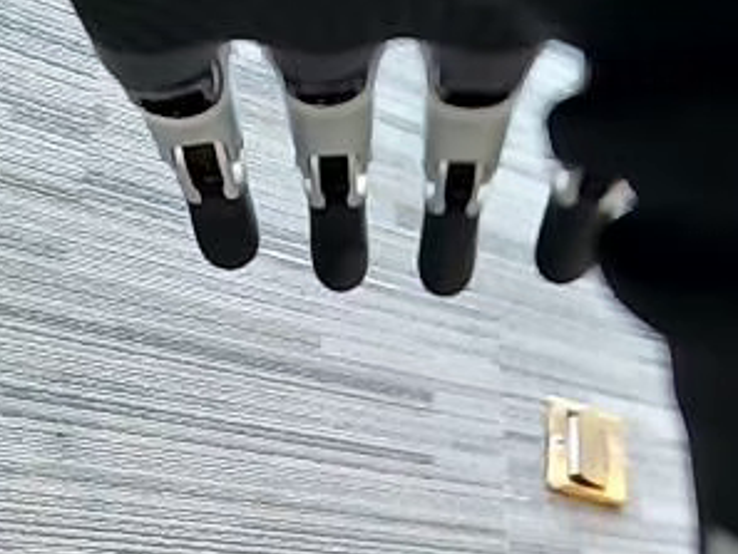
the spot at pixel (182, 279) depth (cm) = 72.5
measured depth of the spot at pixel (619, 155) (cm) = 6.5
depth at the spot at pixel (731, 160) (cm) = 5.6
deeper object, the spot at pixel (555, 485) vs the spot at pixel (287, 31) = spot at pixel (555, 485)
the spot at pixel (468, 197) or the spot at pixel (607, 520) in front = spot at pixel (468, 197)
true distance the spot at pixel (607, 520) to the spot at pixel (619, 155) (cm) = 83.4
